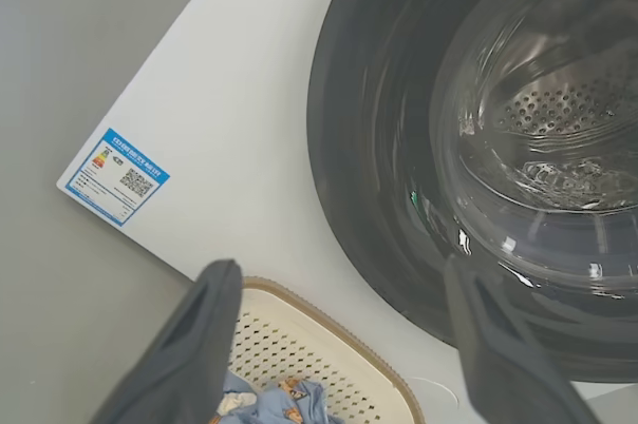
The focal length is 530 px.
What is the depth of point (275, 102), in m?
0.417
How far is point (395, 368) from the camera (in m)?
0.614
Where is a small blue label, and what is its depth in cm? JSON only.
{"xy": [116, 179], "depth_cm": 50.0}
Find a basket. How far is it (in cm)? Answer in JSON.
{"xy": [289, 343], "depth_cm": 54.4}
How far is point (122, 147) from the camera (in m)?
0.475
